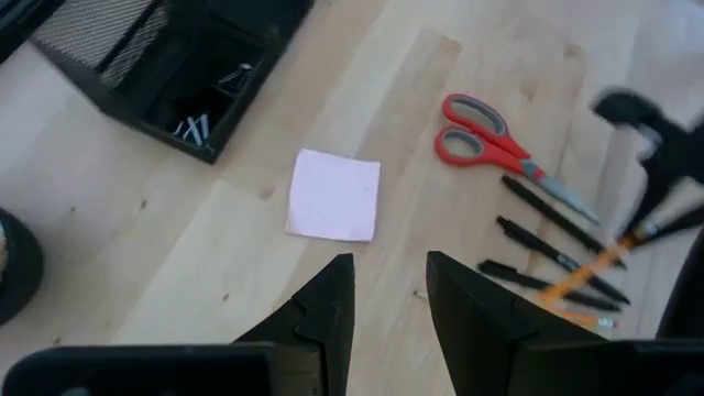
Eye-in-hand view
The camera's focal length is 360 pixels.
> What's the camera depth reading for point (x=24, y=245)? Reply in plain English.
Maybe 22.9 centimetres.
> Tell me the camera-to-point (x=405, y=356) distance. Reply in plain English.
About 28.6 centimetres from the camera.
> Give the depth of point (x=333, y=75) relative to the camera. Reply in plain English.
The camera is 34.6 centimetres from point (x=333, y=75).
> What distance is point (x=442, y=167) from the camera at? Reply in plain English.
Maybe 33.8 centimetres.
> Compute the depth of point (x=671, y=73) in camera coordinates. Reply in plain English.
Point (x=671, y=73) sits about 42.3 centimetres away.
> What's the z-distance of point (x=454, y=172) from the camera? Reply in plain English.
33.9 centimetres from the camera.
